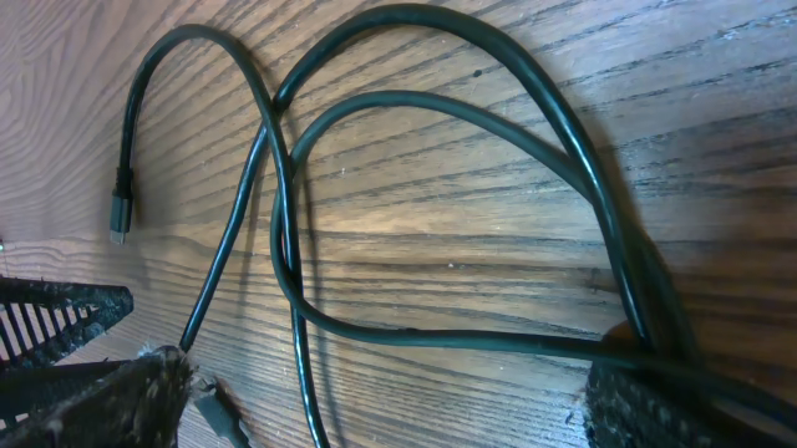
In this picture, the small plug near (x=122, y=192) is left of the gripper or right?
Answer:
Left.
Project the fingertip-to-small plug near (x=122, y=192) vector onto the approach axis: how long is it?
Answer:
12.8 cm ahead.
